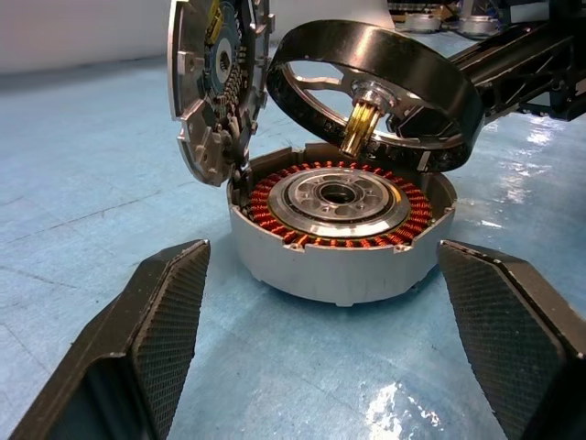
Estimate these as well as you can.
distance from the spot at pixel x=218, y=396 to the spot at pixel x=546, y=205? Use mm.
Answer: 202
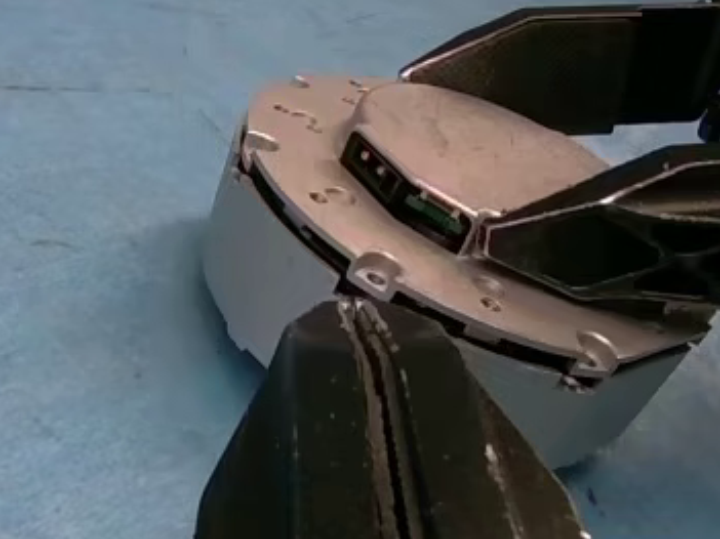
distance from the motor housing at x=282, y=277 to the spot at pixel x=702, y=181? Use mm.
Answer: 64
